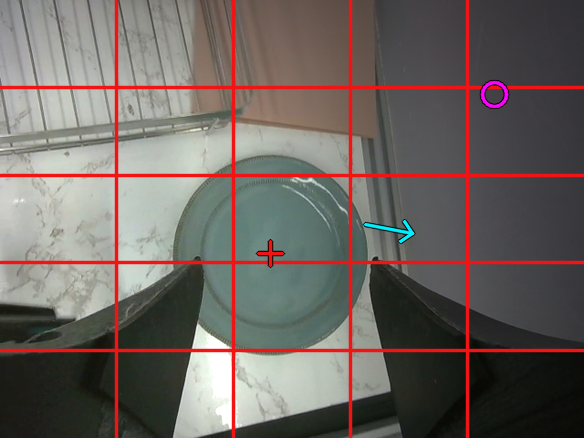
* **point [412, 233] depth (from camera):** 495 mm.
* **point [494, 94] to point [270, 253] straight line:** 285 mm.
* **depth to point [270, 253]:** 406 mm.
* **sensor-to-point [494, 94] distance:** 355 mm.
